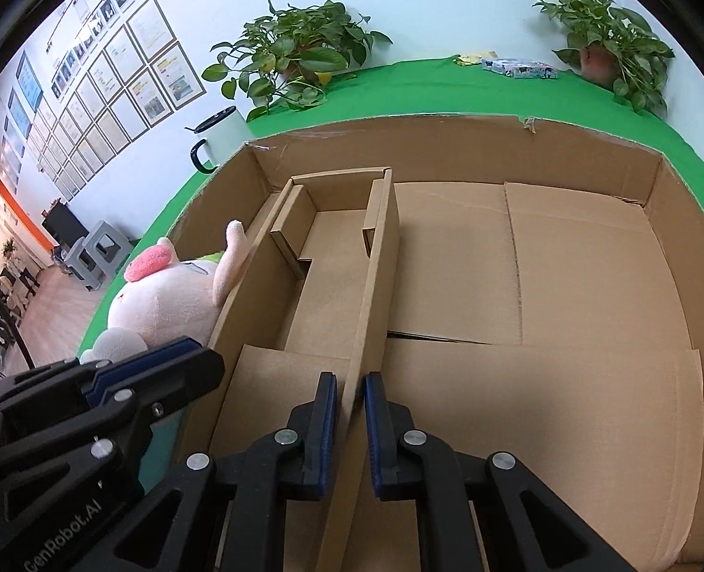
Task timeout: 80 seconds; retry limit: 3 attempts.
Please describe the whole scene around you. Your black gripper reaches over a large cardboard box with a narrower cardboard section inside it, set on a green-covered surface. A pink plush toy and a mug sit on the left, and two leafy plants stand towards the back. Beyond them are a pale wall covered with framed sheets and some grey stools on the floor.
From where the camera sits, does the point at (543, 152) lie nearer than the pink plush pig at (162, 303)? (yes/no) No
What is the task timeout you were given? The task timeout is 80 seconds.
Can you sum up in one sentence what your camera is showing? A black gripper is gripping or straddling a cardboard wall inside a large cardboard box, with a pink plush toy to the left and green plants behind.
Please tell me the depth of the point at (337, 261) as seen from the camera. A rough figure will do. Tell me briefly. Roughly 19 cm.
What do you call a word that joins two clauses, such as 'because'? A word that joins two clauses is called a conjunction.
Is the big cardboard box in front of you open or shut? Open at the top
